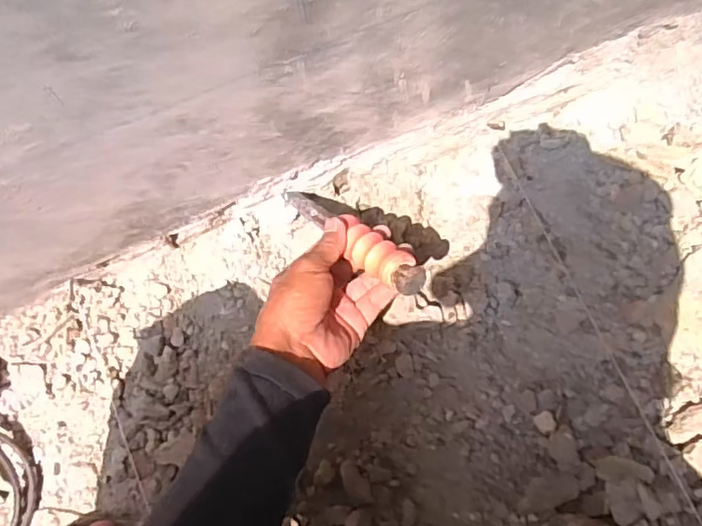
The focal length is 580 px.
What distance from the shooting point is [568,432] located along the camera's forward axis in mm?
572

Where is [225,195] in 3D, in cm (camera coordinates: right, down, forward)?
(-11.6, -6.3, 54.7)

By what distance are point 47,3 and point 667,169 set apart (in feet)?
1.872

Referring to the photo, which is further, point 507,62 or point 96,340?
point 96,340

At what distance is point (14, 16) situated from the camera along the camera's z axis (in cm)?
28.3

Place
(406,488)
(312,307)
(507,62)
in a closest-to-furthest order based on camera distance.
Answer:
1. (312,307)
2. (507,62)
3. (406,488)

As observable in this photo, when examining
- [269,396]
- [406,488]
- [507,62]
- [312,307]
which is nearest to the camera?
[269,396]

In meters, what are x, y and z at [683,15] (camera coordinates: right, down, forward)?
(0.321, -0.239, 0.568)

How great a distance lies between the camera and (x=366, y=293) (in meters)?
0.486

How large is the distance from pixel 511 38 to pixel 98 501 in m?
0.569

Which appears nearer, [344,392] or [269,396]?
[269,396]

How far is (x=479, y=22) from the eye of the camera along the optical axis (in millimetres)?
444

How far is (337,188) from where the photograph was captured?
622mm

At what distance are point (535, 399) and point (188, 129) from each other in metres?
0.421

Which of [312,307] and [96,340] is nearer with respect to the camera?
[312,307]

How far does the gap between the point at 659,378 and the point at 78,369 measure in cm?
58.5

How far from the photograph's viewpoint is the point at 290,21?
362mm

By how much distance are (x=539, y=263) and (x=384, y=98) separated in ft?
0.826

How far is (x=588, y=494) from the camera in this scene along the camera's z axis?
0.578 meters

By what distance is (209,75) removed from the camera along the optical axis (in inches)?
15.14

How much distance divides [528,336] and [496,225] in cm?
12.1

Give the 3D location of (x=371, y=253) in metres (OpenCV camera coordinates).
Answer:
(0.016, -0.007, 0.471)

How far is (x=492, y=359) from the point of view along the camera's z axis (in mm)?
606
